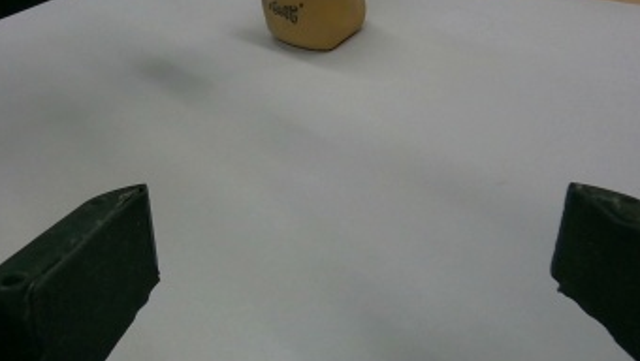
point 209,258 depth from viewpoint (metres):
0.198
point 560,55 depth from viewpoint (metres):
0.275
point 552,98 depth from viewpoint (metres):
0.245
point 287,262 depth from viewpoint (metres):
0.191
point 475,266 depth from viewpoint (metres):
0.176
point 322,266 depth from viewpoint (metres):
0.187
